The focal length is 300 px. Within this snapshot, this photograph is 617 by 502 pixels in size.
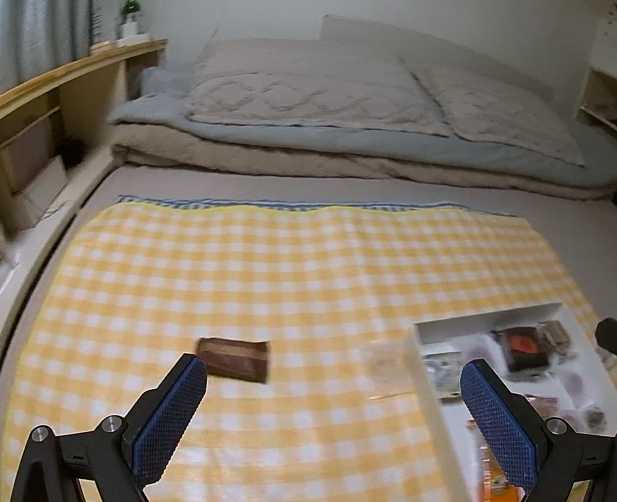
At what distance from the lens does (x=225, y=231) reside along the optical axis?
0.51m

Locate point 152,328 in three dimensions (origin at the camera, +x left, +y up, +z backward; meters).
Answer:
(0.200, -0.093, -0.353)

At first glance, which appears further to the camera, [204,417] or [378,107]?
[378,107]

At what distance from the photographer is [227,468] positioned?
0.24 meters

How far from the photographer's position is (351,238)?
0.52 meters

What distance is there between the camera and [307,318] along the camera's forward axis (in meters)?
0.40

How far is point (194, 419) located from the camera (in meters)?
0.28

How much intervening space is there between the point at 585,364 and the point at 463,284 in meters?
0.27

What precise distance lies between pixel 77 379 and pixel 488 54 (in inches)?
60.15

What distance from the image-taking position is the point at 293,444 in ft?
0.89

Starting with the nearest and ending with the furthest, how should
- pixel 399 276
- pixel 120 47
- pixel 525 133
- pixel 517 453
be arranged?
pixel 517 453, pixel 399 276, pixel 120 47, pixel 525 133

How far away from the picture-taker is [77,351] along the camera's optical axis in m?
0.29

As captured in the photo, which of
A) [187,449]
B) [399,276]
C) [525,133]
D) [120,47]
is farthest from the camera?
[525,133]

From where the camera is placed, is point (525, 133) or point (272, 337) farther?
point (525, 133)

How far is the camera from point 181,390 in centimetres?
8.7

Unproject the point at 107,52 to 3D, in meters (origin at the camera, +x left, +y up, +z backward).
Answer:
(0.490, 0.484, -0.517)

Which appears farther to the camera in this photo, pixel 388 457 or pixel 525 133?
pixel 525 133

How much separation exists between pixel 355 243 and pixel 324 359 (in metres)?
0.22

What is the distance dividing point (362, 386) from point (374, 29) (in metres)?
1.10

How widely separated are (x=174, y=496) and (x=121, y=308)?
0.818ft

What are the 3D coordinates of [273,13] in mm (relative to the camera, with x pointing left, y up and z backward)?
(130, 797, -816)

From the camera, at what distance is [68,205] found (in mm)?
495

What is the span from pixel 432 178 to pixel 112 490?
2.789 feet
